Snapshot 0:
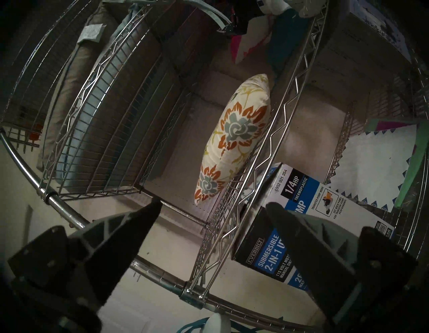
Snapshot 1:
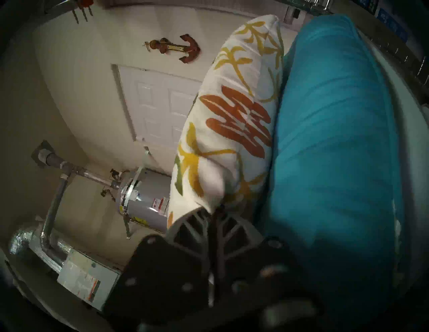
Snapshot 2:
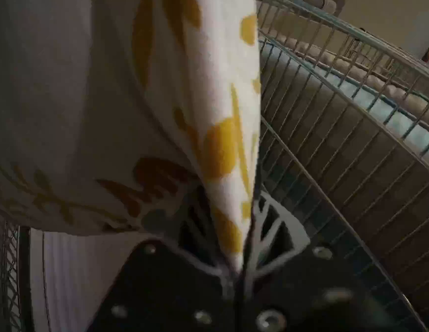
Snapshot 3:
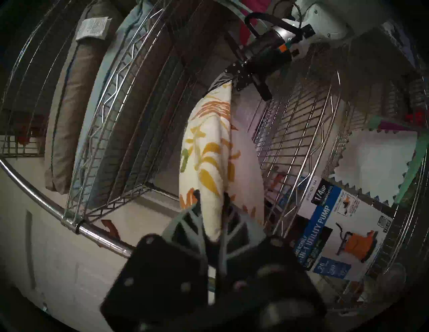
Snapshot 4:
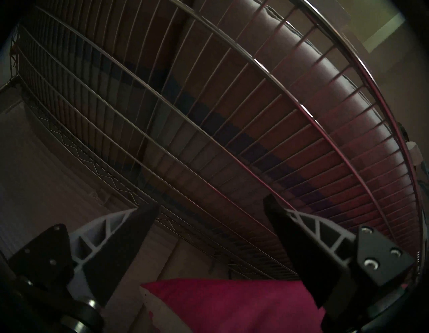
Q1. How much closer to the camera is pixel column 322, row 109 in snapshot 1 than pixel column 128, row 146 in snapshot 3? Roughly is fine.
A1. 31 centimetres

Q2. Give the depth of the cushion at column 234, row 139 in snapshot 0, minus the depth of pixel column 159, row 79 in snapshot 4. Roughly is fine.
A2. 12 centimetres

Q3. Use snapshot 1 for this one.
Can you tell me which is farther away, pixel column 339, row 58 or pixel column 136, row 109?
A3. pixel column 136, row 109

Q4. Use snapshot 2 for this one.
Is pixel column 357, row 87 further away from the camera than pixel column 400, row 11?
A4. no

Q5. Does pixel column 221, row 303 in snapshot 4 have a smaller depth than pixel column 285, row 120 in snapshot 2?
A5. yes

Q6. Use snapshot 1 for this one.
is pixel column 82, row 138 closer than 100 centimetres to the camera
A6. no

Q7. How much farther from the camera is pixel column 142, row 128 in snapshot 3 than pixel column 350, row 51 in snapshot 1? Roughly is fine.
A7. 35 centimetres

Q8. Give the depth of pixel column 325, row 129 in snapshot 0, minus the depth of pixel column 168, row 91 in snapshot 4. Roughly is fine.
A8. 57 centimetres

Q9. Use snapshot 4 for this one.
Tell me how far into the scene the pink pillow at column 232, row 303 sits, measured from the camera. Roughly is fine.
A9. 14 centimetres

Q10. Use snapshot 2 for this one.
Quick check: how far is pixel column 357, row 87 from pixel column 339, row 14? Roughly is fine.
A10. 247 centimetres

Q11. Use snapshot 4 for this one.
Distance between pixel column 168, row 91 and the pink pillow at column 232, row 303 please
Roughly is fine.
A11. 23 centimetres

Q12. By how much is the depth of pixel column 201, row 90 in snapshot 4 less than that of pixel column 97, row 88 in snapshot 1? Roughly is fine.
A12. 111 centimetres

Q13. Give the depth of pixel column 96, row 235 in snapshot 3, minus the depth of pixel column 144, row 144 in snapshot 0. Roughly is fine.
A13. -34 centimetres

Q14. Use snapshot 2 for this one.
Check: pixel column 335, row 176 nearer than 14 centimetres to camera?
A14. no

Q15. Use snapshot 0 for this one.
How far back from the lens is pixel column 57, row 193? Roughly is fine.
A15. 29 centimetres

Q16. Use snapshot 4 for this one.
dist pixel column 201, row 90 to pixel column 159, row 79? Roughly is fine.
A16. 6 centimetres

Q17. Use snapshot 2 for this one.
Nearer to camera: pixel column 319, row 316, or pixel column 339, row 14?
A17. pixel column 319, row 316

